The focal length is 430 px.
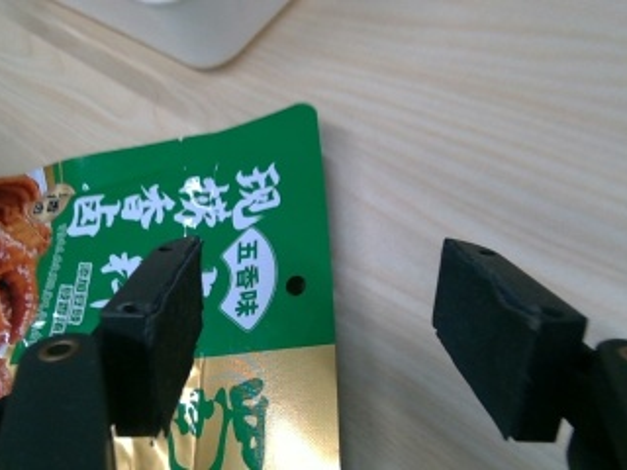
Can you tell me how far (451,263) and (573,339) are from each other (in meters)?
0.030

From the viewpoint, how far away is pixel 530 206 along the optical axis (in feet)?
0.547

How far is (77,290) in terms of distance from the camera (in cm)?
17.1

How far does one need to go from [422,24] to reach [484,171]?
9.1cm

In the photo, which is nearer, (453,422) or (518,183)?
(453,422)

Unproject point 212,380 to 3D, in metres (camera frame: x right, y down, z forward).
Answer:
(-0.036, 0.052, 0.149)

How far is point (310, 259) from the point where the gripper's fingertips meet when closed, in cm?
4.5

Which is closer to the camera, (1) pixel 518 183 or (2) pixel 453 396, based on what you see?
(2) pixel 453 396

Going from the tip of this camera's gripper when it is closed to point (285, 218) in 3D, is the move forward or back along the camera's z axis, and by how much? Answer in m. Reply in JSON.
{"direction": "forward", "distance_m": 0.055}

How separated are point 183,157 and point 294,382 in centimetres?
11.4

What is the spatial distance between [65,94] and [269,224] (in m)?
0.174

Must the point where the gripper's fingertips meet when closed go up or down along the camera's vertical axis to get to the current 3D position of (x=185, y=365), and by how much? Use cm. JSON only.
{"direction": "down", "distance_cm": 1.9}

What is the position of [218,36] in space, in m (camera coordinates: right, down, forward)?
(-0.048, -0.099, 0.208)

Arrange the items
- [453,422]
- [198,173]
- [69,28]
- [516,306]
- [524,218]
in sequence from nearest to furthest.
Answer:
[516,306] → [453,422] → [524,218] → [198,173] → [69,28]

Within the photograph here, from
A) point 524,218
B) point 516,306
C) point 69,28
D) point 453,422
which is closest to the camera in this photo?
point 516,306

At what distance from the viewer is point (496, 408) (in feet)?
0.261

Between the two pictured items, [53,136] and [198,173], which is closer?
[198,173]

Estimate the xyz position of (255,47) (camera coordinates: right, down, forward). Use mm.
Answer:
(-32, -103, 232)

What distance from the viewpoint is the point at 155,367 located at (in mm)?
67

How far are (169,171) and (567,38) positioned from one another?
0.188 metres

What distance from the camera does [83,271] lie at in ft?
0.573

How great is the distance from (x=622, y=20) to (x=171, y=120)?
21.3 cm

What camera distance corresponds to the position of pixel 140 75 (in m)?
0.240

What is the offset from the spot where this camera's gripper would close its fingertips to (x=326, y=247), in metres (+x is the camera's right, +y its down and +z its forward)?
(0.005, -0.002, 0.045)

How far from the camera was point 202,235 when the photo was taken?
17.4cm

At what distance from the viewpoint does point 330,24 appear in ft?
0.752

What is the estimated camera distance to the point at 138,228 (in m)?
0.180
